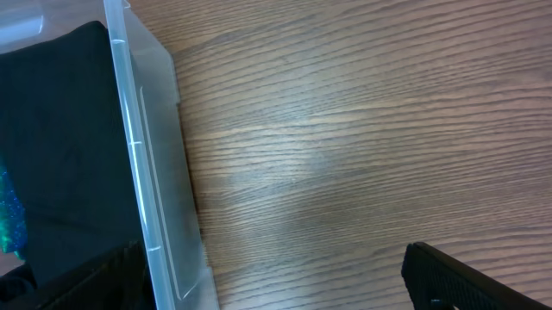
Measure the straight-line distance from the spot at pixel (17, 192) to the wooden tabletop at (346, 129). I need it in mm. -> It's about 376 millimeters.
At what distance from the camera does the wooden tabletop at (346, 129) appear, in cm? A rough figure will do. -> Close to 33 centimeters.
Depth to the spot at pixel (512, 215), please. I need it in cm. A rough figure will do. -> 30 centimeters or so.
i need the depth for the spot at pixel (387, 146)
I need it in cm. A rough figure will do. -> That's 32 centimeters.
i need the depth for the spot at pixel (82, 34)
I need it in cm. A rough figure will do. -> Depth: 29 centimeters.
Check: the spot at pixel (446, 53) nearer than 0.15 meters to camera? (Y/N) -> N
